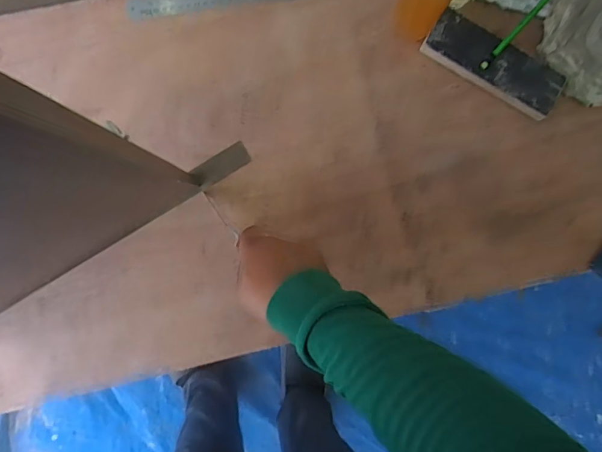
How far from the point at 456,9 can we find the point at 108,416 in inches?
46.52

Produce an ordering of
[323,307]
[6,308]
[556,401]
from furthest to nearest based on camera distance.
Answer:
[556,401] > [6,308] > [323,307]

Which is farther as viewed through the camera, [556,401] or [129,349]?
[556,401]

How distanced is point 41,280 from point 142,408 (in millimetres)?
748

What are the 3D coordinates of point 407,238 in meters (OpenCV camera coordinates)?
(0.133, 0.015, 0.578)

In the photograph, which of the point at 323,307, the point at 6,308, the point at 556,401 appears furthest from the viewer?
the point at 556,401

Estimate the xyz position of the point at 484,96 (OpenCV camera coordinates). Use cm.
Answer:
(23.1, -16.3, 58.4)

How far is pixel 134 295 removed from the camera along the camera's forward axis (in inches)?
21.90

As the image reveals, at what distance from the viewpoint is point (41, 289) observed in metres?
0.551

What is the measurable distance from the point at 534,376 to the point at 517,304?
198 millimetres

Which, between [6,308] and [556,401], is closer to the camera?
[6,308]

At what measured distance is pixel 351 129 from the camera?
576 mm

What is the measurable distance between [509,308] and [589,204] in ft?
2.415

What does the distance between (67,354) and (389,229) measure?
41.7 cm

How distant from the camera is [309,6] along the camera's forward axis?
0.565 m

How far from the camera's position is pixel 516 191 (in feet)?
1.921

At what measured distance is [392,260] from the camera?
1.860 ft

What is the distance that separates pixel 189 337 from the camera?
1.857ft

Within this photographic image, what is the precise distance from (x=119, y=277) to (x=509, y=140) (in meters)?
0.509

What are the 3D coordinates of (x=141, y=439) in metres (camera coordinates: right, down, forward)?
(-0.405, 0.541, 1.180)

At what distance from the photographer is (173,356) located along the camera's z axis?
566 mm

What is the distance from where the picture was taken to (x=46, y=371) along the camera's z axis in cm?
55.7

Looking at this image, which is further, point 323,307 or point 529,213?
point 529,213
